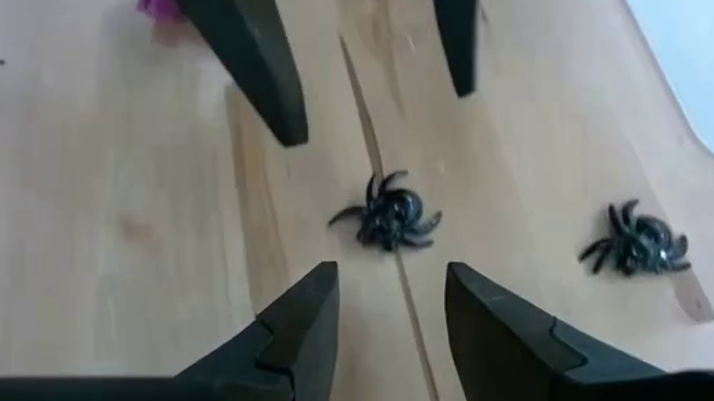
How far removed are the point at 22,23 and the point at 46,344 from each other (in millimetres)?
121

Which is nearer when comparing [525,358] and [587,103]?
[525,358]

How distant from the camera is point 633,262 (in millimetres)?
128

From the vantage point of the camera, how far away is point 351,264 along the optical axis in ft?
0.426

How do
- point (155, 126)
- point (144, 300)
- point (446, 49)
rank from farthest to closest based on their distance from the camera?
point (155, 126), point (144, 300), point (446, 49)

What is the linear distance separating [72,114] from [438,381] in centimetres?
14.5

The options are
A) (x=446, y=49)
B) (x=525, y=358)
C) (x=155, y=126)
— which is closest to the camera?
(x=525, y=358)

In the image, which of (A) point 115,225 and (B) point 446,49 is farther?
(A) point 115,225

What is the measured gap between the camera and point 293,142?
101 millimetres

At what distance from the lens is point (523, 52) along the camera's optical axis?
0.534 ft

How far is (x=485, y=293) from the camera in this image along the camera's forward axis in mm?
87

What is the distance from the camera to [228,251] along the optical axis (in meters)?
0.131

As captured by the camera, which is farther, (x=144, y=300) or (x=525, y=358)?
(x=144, y=300)

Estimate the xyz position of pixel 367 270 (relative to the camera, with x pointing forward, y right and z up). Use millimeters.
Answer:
(129, 3, -21)

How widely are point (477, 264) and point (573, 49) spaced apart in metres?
0.093

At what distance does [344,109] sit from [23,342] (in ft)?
0.384

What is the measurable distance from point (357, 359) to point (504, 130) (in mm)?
89

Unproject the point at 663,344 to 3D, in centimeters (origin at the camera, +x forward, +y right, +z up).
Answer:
(12.2, 8.6, -4.1)

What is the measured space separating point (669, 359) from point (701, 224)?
4.5cm

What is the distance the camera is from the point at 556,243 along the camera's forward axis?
133 millimetres

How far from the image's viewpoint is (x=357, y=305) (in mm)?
125

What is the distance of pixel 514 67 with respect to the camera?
0.526 feet

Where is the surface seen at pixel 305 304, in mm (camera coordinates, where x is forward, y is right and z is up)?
(80, -9, -19)
